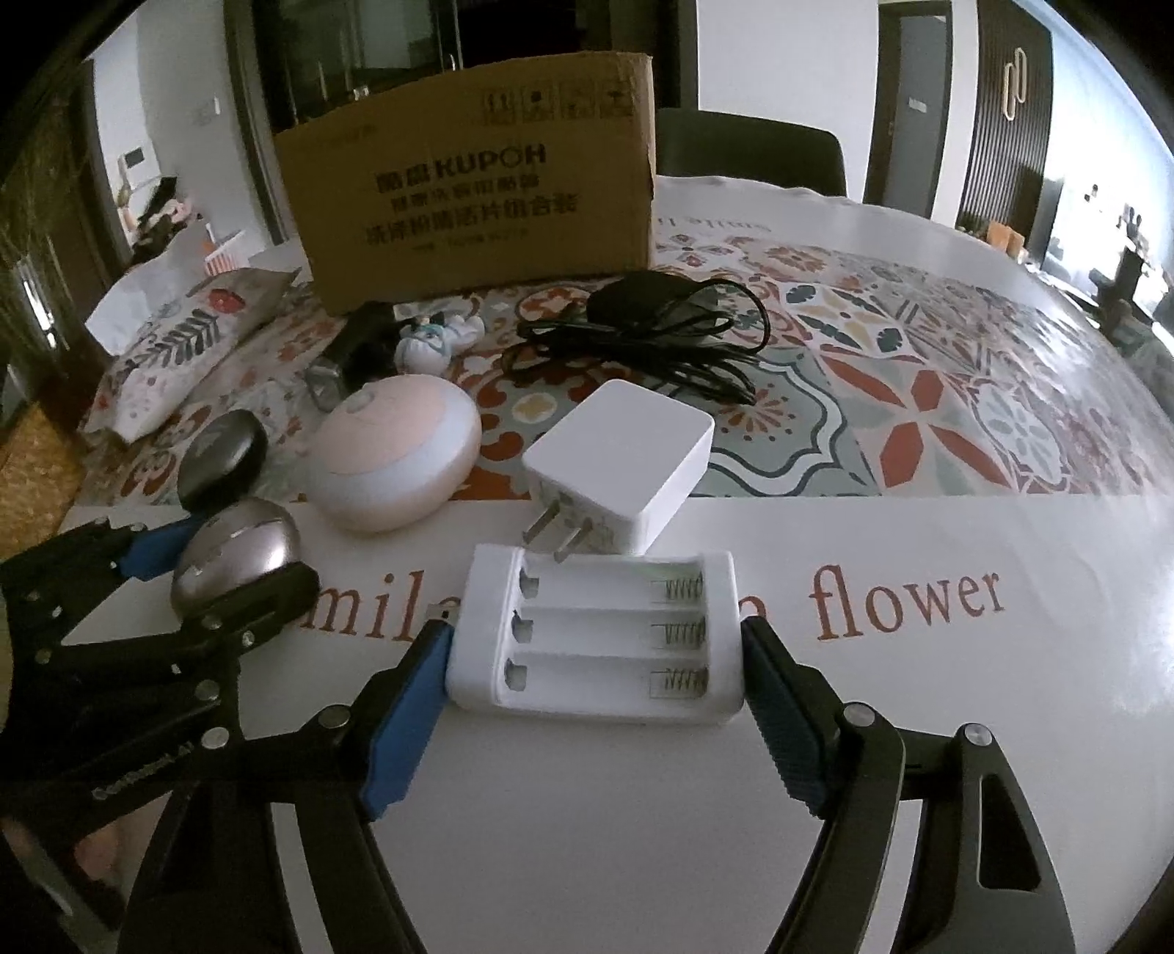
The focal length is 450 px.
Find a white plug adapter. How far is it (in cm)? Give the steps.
Position in the image: (631, 469)
Edge pixels: (553, 428), (669, 519)
Size in the image = sqrt((669 - 553)^2 + (519 - 428)^2) = 147 px
Real size ≈ 4.7 cm
Depth = focal length * real size / size in the image = 450 * 4.7 / 147 = 14.4 cm
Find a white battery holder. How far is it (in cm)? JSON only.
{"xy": [602, 638], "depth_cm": 11.3}
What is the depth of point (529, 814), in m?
0.095
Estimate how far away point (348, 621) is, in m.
0.129
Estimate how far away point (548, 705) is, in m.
0.102
